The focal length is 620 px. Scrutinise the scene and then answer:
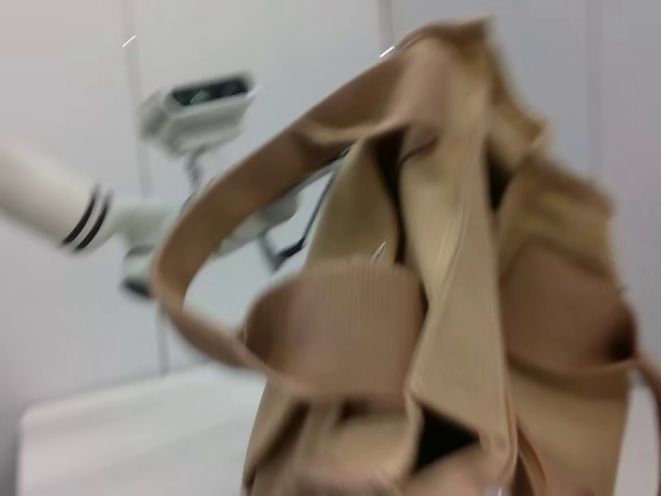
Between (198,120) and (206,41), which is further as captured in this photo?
(206,41)

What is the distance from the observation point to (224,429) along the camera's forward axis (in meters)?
0.680

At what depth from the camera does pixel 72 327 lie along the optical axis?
2.623 ft

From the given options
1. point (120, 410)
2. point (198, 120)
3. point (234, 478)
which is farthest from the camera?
point (120, 410)

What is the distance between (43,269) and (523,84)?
62.7cm

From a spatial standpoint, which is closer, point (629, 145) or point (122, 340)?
point (629, 145)

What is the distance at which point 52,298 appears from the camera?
0.787m

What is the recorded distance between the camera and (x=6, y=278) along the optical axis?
763 mm

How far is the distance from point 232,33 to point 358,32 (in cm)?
20.0

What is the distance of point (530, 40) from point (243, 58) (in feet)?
1.291

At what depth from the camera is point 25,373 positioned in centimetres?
77.8

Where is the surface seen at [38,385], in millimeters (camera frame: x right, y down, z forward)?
(-371, 170, 785)

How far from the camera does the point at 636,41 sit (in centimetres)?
62.0

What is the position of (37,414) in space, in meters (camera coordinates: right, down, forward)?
(-0.360, 0.199, 0.759)

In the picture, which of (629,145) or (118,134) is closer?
(629,145)

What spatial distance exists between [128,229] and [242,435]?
254 millimetres

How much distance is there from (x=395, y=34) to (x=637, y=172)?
477mm

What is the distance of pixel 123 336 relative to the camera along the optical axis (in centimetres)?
82.6

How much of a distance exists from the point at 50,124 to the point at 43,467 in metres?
0.415

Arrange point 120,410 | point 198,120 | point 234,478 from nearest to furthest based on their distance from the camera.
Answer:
point 198,120 < point 234,478 < point 120,410

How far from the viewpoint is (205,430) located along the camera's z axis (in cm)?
68.1

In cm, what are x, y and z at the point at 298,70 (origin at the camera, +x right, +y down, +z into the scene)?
(-5.7, -26.6, 93.4)

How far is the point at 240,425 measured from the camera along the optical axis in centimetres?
68.8
